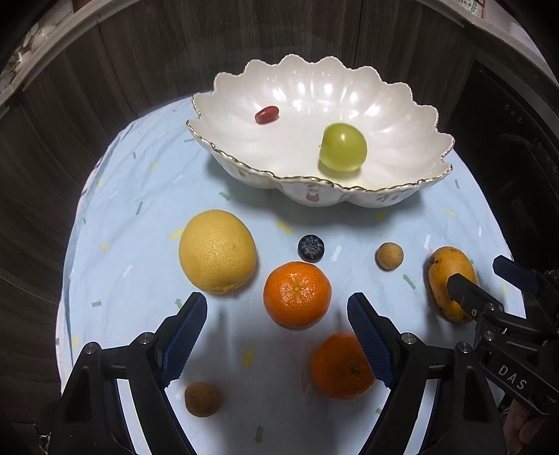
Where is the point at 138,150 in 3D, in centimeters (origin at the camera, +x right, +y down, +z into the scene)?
(-20.3, -12.8, 24.7)

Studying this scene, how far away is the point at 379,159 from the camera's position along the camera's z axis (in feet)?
0.705

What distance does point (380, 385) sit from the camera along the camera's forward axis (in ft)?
0.394

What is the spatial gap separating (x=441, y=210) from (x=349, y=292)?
14.8cm

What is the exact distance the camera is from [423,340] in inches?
5.19

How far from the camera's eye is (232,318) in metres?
0.151

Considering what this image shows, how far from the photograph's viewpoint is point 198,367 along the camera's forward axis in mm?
132

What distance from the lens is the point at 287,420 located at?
0.112 m

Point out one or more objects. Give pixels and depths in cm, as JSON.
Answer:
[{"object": "yellow citrus", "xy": [217, 251], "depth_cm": 12.7}, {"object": "tangerine", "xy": [297, 294], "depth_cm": 12.9}, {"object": "scalloped bowl", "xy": [245, 172], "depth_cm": 13.9}, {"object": "red fruit", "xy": [266, 114], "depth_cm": 23.6}, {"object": "green fruit", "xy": [343, 147], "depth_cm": 16.6}]

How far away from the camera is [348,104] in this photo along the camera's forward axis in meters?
0.258

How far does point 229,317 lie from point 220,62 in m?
0.515

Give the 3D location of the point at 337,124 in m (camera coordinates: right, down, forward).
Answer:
(0.055, -0.103, 0.172)

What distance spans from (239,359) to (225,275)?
0.065 metres

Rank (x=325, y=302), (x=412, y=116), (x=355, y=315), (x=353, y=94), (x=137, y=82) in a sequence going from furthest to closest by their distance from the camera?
(x=137, y=82) > (x=353, y=94) > (x=412, y=116) > (x=325, y=302) > (x=355, y=315)

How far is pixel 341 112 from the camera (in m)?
0.259

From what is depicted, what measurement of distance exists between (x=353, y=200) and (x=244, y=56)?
45.7 cm

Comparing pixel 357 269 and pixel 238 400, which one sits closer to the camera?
pixel 238 400

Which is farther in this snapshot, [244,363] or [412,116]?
[412,116]
